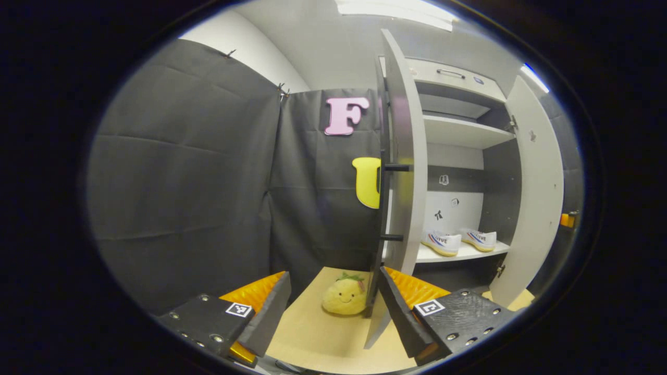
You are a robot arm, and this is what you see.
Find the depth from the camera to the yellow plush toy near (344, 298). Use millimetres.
approx. 556 mm

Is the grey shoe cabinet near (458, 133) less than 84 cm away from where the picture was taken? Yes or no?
yes

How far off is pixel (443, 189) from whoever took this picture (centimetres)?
approx. 63.5 cm

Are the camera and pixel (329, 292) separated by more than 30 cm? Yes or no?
yes

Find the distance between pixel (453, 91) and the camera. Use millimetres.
approx. 393 mm

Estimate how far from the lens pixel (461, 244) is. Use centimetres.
approx. 47.6 cm

